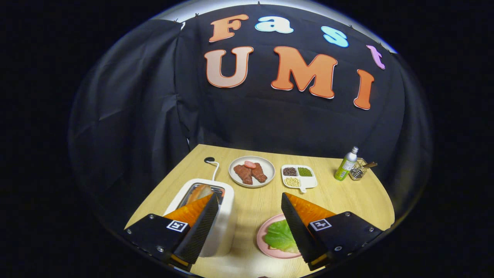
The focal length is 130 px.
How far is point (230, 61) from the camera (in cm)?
56.9
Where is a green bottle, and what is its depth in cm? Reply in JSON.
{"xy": [349, 161], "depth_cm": 42.3}
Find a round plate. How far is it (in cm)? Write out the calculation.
Location: (268, 168)
Edges: (229, 171), (274, 171)
Span in the image = 274 - 229 = 45 px
Physical span: about 19.8 cm
Depth = focal length * physical span / span in the image = 130 * 19.8 / 45 = 57.2 cm
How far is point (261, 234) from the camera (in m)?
0.258
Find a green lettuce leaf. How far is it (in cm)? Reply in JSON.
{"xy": [275, 234], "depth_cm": 25.3}
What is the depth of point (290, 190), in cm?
45.2
